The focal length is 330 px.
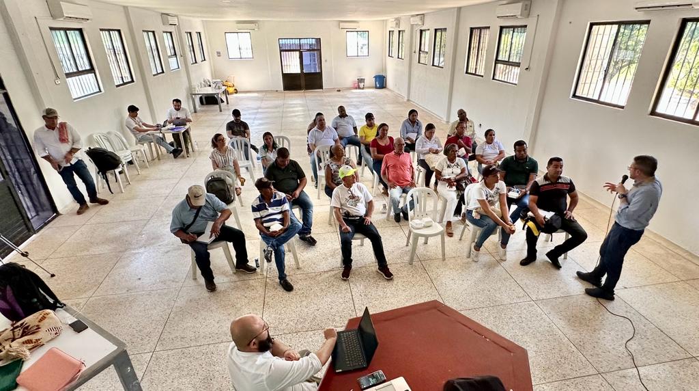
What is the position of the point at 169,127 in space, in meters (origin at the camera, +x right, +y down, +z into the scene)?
(-3.89, -1.47, 7.24)

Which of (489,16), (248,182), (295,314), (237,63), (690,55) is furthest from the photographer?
(237,63)

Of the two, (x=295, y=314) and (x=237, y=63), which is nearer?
(x=295, y=314)

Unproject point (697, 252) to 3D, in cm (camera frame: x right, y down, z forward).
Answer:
(391, 64, 376)

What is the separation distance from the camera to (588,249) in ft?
13.1

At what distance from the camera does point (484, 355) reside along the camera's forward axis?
1.88 metres

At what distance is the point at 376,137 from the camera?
17.3 ft

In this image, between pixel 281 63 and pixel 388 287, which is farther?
pixel 281 63

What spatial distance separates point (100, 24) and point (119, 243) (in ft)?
17.1

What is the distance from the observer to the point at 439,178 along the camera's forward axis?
446 centimetres

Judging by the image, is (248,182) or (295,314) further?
(248,182)

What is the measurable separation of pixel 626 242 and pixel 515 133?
435 cm

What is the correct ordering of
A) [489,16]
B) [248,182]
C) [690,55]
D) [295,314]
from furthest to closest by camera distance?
[489,16] > [248,182] > [690,55] > [295,314]

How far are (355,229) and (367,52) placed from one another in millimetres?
14556

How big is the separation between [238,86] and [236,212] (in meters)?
13.4

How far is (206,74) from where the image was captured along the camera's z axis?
47.5 ft

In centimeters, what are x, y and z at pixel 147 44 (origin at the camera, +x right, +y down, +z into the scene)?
(-543, -404, 898)

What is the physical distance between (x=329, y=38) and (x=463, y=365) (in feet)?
52.4

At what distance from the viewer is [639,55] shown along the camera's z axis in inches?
169

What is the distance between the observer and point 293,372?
1.78 metres

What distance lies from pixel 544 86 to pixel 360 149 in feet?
11.5

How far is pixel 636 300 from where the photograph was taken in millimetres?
3199

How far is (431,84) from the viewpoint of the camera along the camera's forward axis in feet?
36.0
